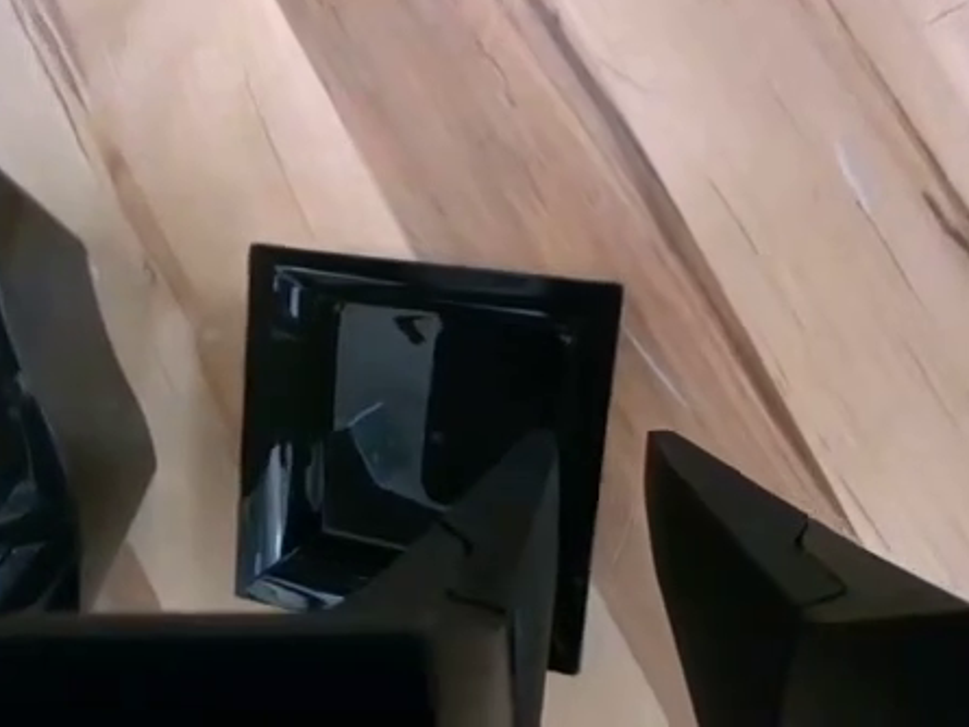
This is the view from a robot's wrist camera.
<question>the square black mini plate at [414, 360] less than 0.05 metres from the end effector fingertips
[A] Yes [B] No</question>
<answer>A</answer>
